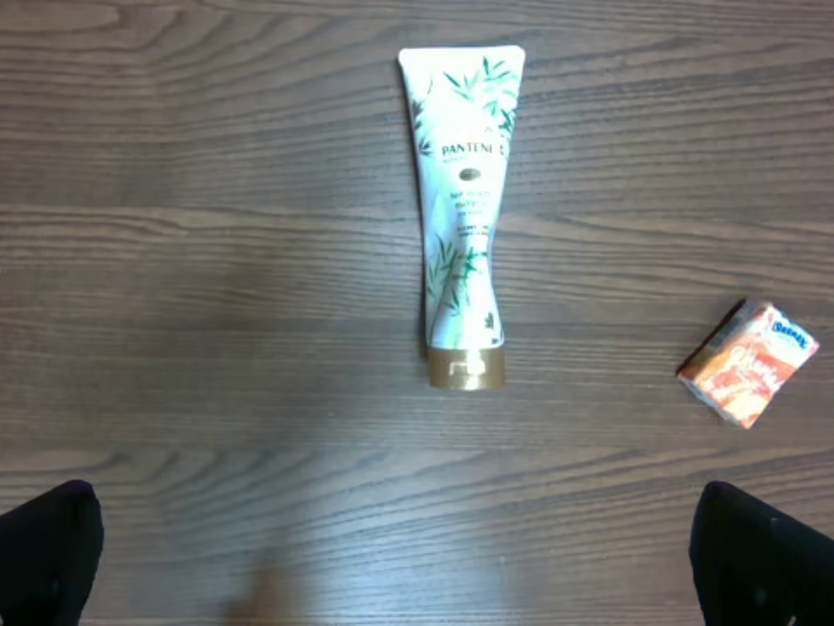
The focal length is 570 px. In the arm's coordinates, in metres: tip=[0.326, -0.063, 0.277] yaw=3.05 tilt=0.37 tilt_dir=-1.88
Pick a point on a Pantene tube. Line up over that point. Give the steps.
Pantene tube: pixel (463, 216)
Going straight down, the gripper lands at: (346, 325)
Gap right in the picture ≈ 0.070 m
Gap up in the picture ≈ 0.071 m
Picture right, in the arm's axes = (cos(yaw), sin(yaw)) = (cos(3.05), sin(3.05)) = (-0.996, 0.091)
Picture up, in the arm's axes = (-sin(yaw), cos(yaw)) = (-0.091, -0.996)
Move = gap right × picture right + gap up × picture up = 0.070 × (-0.996, 0.091) + 0.071 × (-0.091, -0.996) = (-0.076, -0.064) m
New position = tip + move = (0.326, -0.063) + (-0.076, -0.064) = (0.250, -0.127) m
Distance to move = √((-0.076)² + (-0.064)²) = 0.099 m
Lined up before the move (within 0.02 m)? 0.099 ≥ 0.02, so no
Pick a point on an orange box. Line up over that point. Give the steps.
Orange box: pixel (749, 364)
Going straight down, the gripper lands at: (346, 325)
Gap right in the picture ≈ 0.259 m
Gap up in the picture ≈ -0.019 m
Picture right, in the arm's axes = (cos(yaw), sin(yaw)) = (cos(3.05), sin(3.05)) = (-0.996, 0.091)
Picture up, in the arm's axes = (-sin(yaw), cos(yaw)) = (-0.091, -0.996)
Move = gap right × picture right + gap up × picture up = 0.259 × (-0.996, 0.091) + (-0.019) × (-0.091, -0.996) = (-0.256, 0.042) m
New position = tip + move = (0.326, -0.063) + (-0.256, 0.042) = (0.070, -0.021) m
Distance to move = √((-0.256)² + 0.042²) = 0.259 m
Lined up before the move (within 0.02 m)? 0.259 ≥ 0.02, so no
